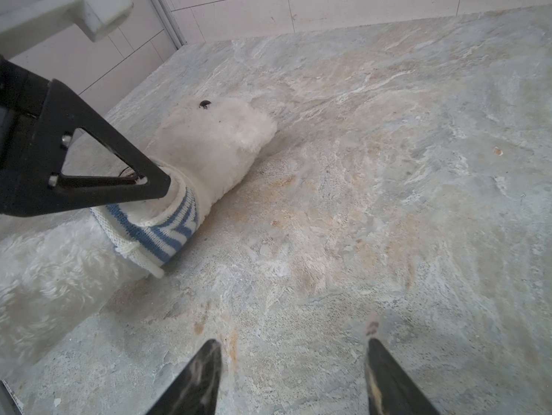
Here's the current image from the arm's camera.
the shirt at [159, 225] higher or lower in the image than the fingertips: higher
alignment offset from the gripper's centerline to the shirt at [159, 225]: 113 mm to the left / 26 mm down
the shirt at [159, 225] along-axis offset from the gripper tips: 136 mm
